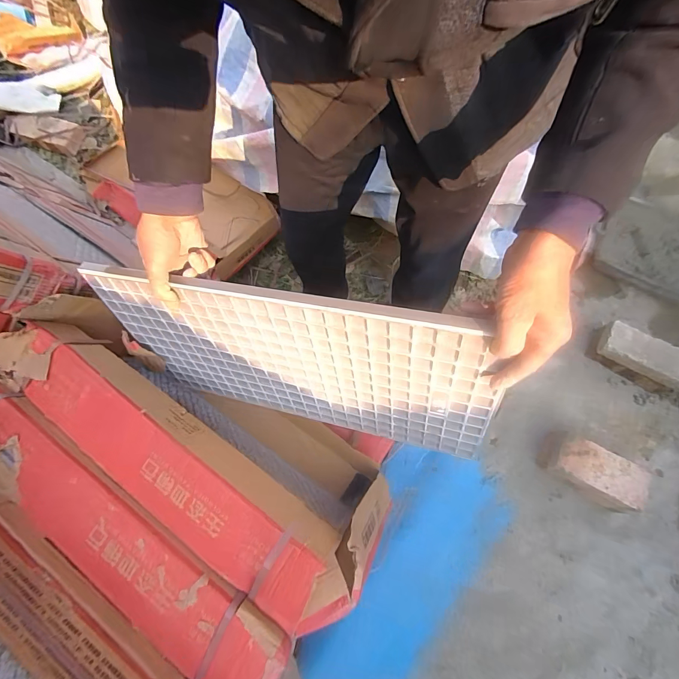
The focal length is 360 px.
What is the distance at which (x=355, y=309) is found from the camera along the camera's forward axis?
1.329 feet

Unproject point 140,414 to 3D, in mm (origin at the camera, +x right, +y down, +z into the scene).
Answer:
(-281, 106, 506)

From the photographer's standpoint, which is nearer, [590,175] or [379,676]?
[590,175]

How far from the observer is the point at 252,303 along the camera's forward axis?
0.445m

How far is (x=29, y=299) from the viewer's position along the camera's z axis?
0.574 meters

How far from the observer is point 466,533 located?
992 mm

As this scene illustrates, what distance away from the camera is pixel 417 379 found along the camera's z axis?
456 mm

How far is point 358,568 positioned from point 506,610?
771mm

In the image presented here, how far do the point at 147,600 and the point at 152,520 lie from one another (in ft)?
0.288

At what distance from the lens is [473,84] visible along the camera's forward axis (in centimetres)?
40.1

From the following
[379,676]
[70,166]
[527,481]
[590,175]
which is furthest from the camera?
[70,166]

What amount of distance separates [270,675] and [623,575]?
104.9 centimetres

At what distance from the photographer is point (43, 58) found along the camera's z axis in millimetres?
1515

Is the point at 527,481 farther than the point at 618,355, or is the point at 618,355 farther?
the point at 618,355

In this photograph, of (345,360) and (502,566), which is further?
(502,566)

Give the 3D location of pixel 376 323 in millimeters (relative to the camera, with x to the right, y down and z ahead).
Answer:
(42, -18, 401)

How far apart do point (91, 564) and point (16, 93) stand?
1846mm

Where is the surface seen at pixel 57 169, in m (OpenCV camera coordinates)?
(-1.121, -0.676, 1.426)

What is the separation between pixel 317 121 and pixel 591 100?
13.92 inches

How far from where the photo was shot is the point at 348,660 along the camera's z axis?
0.784 metres

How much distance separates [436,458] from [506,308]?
2.743 ft

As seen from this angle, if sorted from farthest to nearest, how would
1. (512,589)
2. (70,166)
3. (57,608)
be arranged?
(70,166) > (512,589) > (57,608)

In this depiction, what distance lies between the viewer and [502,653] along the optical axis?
34.62 inches
